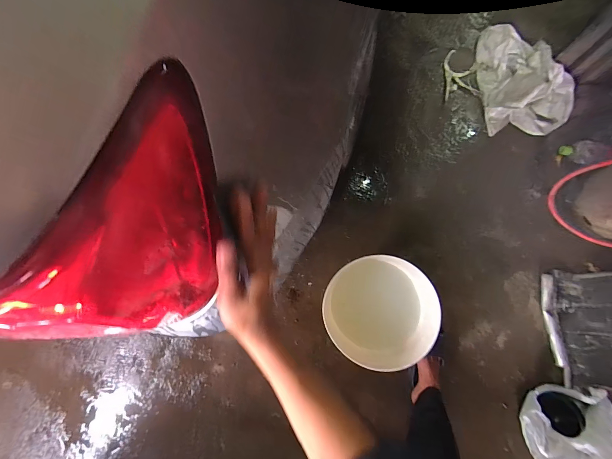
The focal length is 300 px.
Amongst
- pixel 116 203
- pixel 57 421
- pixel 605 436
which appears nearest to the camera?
pixel 116 203

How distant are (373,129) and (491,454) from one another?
1.229 metres

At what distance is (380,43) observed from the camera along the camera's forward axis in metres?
1.105

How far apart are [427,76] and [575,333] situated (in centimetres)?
104.1

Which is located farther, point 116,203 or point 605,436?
point 605,436

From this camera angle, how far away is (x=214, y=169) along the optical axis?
0.887 feet

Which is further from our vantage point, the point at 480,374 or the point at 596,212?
the point at 480,374

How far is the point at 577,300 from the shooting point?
992mm

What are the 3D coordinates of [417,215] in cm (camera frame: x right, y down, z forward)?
(42.7, -5.2, 113.7)

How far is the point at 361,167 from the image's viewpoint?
119.5 cm

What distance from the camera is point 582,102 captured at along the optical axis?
100.3cm

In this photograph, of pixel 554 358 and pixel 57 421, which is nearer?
pixel 554 358

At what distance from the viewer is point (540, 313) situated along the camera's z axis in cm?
101.8

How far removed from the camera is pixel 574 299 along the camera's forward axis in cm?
99.7

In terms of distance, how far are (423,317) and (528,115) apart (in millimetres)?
812

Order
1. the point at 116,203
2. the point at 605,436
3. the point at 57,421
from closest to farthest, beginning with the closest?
the point at 116,203
the point at 605,436
the point at 57,421

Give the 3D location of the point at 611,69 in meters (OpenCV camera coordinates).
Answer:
(0.967, -0.506, 0.941)

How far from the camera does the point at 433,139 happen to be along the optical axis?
1.116m

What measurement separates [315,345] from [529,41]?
4.471 feet

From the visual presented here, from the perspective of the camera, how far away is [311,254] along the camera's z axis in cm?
115.7

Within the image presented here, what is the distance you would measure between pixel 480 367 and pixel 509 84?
101.3 centimetres

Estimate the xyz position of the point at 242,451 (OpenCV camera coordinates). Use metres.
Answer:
(-0.231, 0.811, 1.087)

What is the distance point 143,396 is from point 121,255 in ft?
3.909
